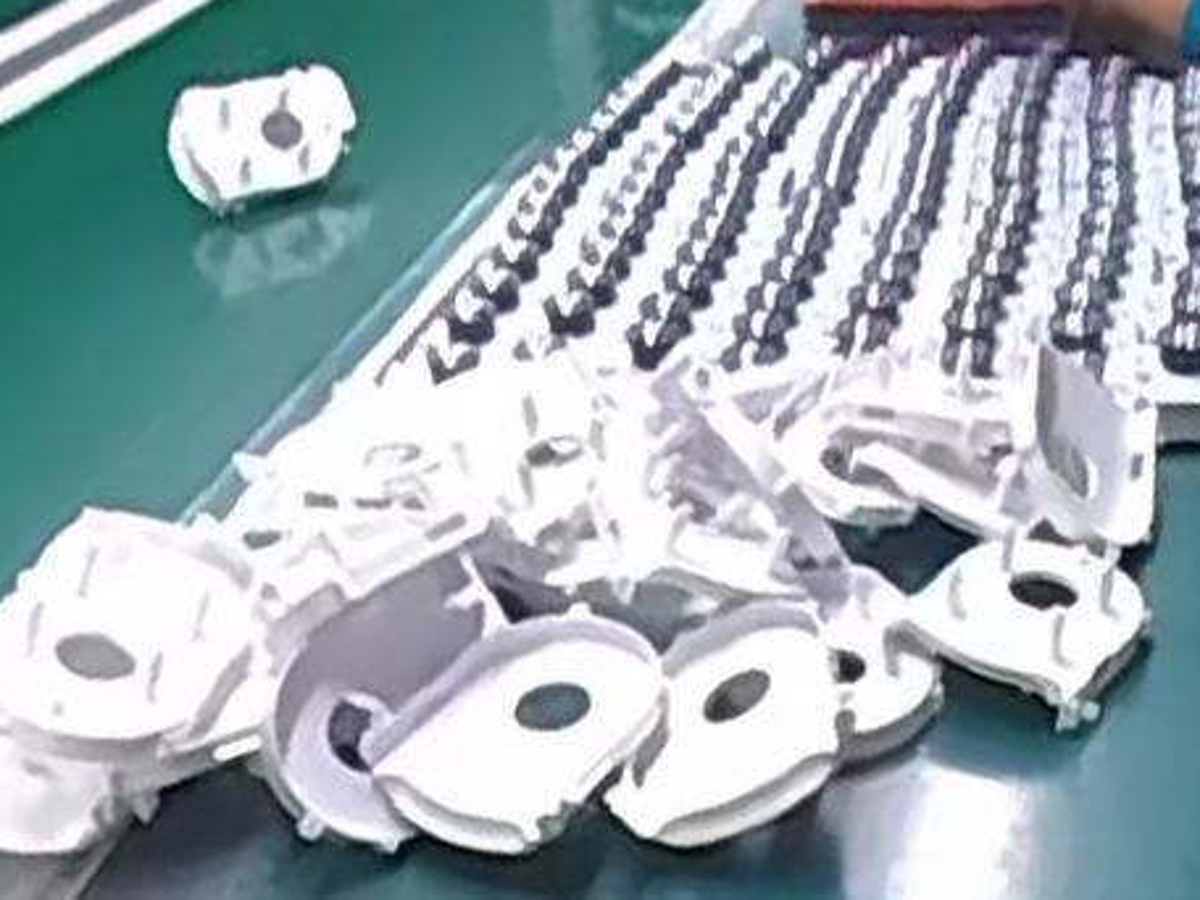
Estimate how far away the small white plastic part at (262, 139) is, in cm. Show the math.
Edge pixels: (166, 154), (358, 119)
Physical size ≈ 10.1 cm
Size in pixels = √((358 - 166)² + (154 - 119)²) = 195 px
Focal length ≈ 2060 px
Distance from the camera = focal length × physical size / size in pixels = 2060 × 10.1 / 195 = 106.7 cm
